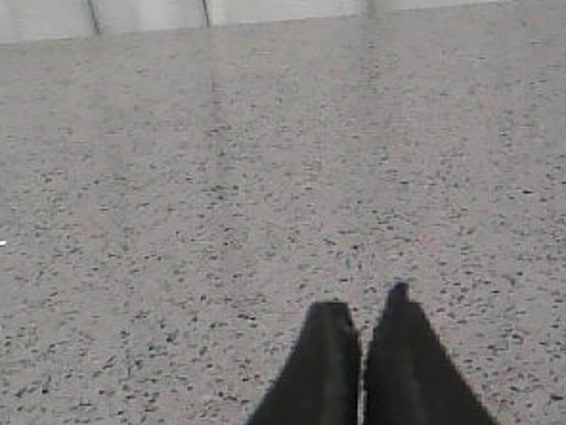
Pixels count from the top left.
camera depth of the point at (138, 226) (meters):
0.370
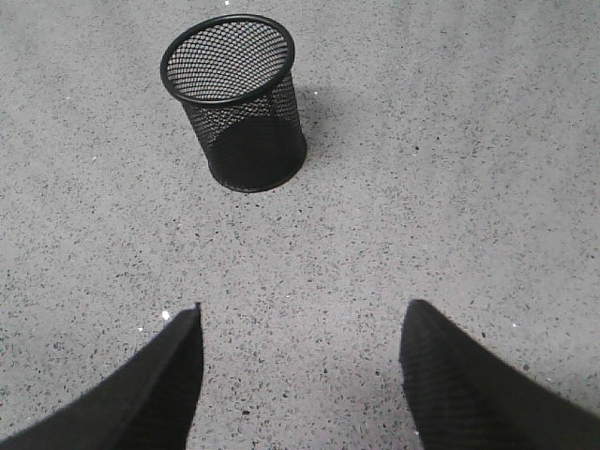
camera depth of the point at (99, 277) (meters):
0.329
